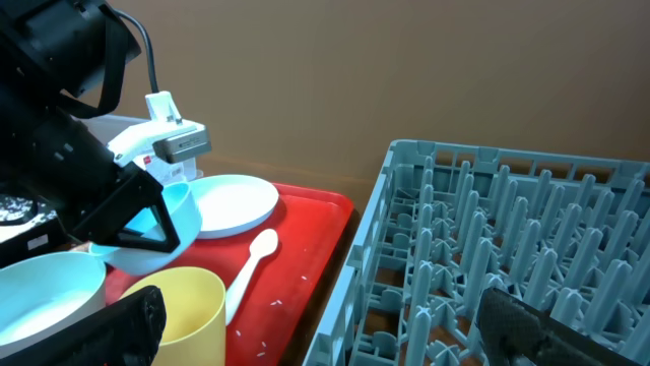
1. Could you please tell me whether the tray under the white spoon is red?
Yes, it is red.
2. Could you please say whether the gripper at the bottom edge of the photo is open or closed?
The gripper is open.
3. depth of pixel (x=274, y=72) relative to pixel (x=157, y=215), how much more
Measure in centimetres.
The range offset of pixel (x=274, y=72) beyond pixel (x=157, y=215) is 35.2 cm.
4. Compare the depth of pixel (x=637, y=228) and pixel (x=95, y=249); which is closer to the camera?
Of pixel (x=637, y=228) and pixel (x=95, y=249), nearest the camera position is pixel (x=95, y=249).
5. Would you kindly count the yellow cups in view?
There is one yellow cup.
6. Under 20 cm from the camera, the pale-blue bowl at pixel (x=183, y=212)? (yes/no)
No
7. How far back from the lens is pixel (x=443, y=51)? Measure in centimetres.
The camera's distance to pixel (x=443, y=51) comes out to 52.7 cm.
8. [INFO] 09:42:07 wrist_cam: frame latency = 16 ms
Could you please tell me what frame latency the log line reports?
The log line reports a frame latency of 16 ms.
